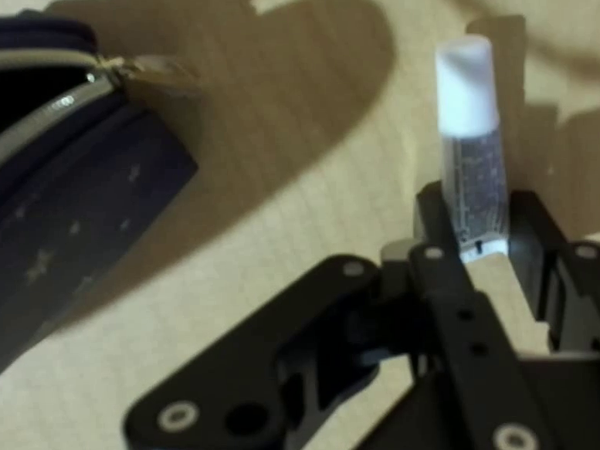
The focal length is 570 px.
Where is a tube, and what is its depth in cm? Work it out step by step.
Pixel: (473, 152)
Edge pixels: (458, 38), (482, 256)
Apparent size = sqrt((482 - 458)**2 + (256 - 38)**2) = 219 px
Physical size ~ 6.2 cm
Depth = focal length * physical size / apparent size = 570 * 6.2 / 219 = 16.1 cm
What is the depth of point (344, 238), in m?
0.176
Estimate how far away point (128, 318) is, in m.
0.184
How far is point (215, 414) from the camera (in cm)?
8.2
